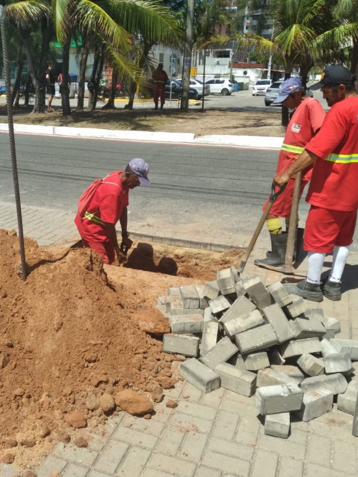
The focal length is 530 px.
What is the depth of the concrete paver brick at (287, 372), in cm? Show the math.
Edge pixels: (272, 365), (302, 380)
Real span: about 22.3 cm
Span in the image = sqrt((302 - 272)^2 + (380 - 365)^2) = 34 px
Distance from the camera = focal length * real span / span in the image = 530 * 22.3 / 34 = 347.6 cm
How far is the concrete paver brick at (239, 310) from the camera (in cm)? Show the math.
Edge pixels: (219, 320), (255, 305)
Real span: about 27.0 cm
Span in the image = sqrt((255 - 219)^2 + (320 - 305)^2) = 39 px
Distance from the camera = focal length * real span / span in the image = 530 * 27.0 / 39 = 366.9 cm
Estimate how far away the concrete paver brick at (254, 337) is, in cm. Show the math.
Edge pixels: (237, 346), (275, 332)
Real span: about 26.5 cm
Span in the image = sqrt((275 - 237)^2 + (346 - 332)^2) = 40 px
Distance from the camera = focal length * real span / span in the image = 530 * 26.5 / 40 = 351.1 cm
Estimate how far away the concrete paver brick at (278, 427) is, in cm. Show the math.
Edge pixels: (263, 425), (290, 425)
Real span: about 15.6 cm
Span in the image = 290 - 263 = 27 px
Distance from the camera = focal length * real span / span in the image = 530 * 15.6 / 27 = 306.2 cm
